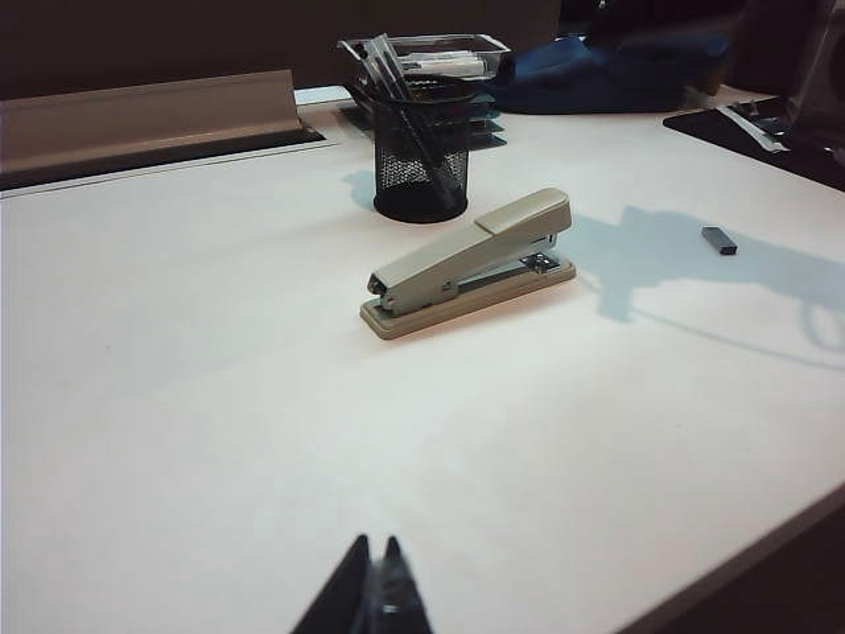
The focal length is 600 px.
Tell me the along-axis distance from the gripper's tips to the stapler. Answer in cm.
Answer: 28.5 centimetres
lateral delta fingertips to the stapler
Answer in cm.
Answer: Right: 2.9 centimetres
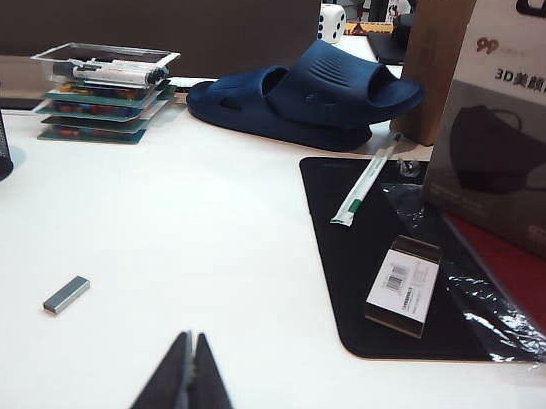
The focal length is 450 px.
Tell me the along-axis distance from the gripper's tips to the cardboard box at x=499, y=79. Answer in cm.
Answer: 29.1 centimetres
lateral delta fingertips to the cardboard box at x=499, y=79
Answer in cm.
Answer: Right: 21.5 centimetres
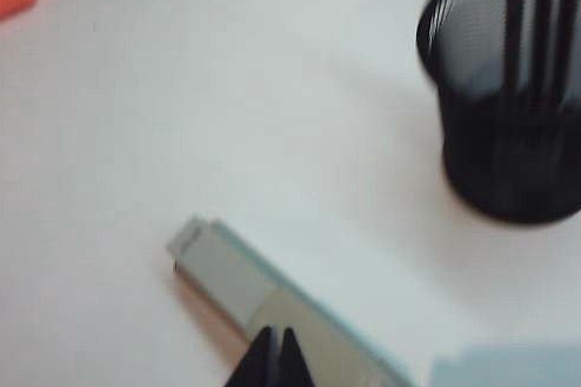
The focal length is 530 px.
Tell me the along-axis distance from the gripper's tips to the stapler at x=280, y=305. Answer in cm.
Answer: 9.8 centimetres
